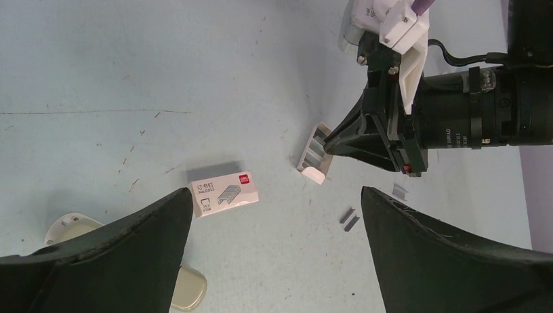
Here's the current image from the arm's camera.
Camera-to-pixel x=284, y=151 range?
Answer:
308 millimetres.
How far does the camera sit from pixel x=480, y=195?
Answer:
515 millimetres.
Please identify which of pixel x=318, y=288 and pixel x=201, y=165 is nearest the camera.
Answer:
Pixel x=201, y=165.
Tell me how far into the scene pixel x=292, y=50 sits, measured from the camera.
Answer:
328 millimetres.
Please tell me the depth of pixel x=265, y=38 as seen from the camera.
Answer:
311 millimetres.
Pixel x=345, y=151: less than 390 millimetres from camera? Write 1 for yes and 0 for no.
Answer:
1
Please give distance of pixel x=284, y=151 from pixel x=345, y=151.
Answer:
63 millimetres.
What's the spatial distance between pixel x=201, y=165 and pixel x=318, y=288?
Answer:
183 millimetres.
